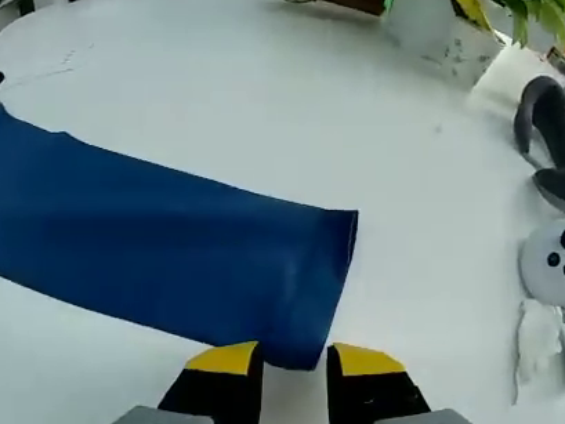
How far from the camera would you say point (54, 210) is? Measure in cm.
15.0 cm
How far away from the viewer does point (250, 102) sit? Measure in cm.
22.4 cm
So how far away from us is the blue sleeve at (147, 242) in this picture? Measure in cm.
14.7 cm
